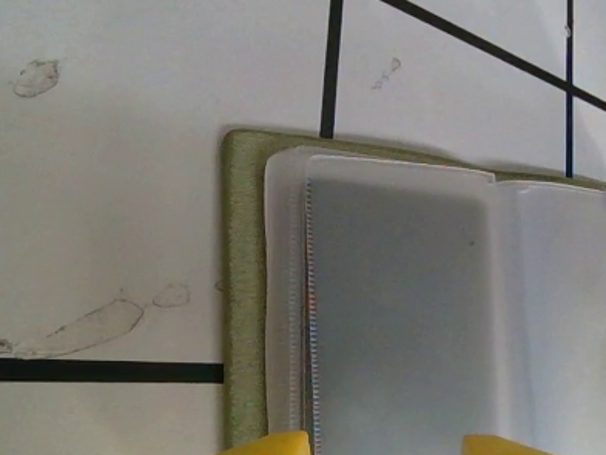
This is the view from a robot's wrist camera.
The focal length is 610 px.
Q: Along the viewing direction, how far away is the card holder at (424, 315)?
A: 14.2 centimetres
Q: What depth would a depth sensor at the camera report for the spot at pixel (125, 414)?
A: 11.7 centimetres
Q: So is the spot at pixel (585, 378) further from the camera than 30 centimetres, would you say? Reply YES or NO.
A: NO
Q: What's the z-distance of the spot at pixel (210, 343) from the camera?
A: 12.7 centimetres
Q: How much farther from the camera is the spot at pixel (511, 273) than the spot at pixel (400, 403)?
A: 2.6 centimetres
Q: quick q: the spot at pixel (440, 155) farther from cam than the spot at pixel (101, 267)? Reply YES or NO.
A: YES
